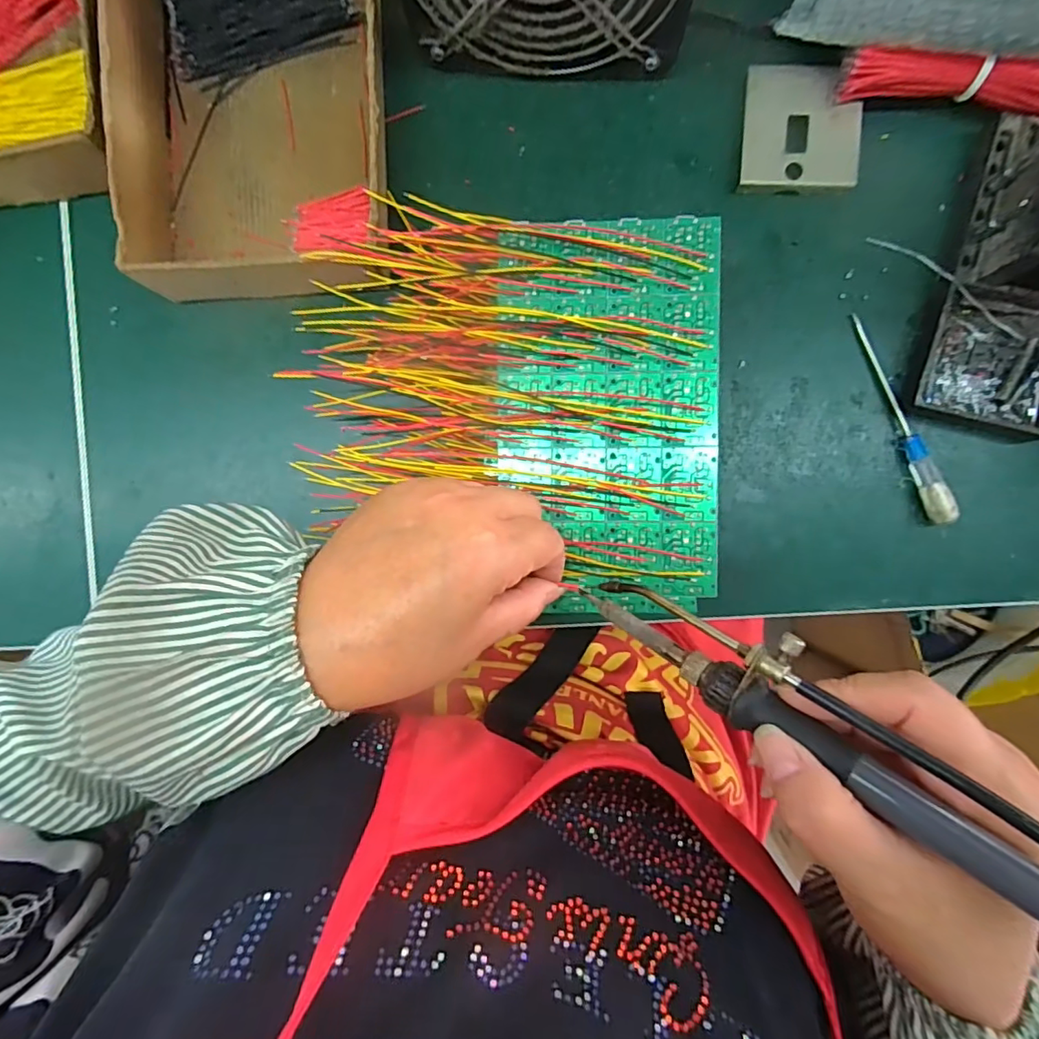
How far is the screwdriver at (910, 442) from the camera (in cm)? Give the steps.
Opposite edges: (850, 316), (953, 523)
Real span parallel to the image plane ~ 13.0 cm
Apparent span = sqrt((953 - 850)**2 + (523 - 316)**2) = 231 px
Focal length ~ 540 px
Depth = focal length * real span / apparent span = 540 * 13.0 / 231 = 30.4 cm
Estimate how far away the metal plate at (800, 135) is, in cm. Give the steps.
Opposite edges: (800, 65), (800, 190)
Real span parallel to the image plane ~ 7.0 cm
Apparent span = 190 - 65 = 125 px
Depth = focal length * real span / apparent span = 540 * 7.0 / 125 = 30.2 cm
